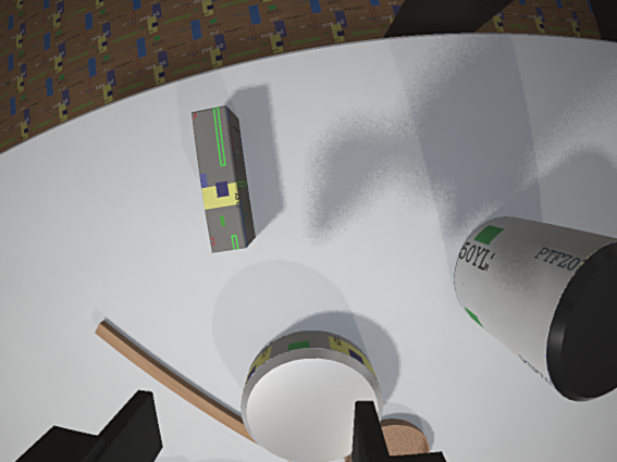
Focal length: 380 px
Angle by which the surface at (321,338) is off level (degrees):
90
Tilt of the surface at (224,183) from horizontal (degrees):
0
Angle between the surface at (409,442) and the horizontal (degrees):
0
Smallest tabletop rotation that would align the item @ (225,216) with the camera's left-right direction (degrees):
82
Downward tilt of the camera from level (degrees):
83
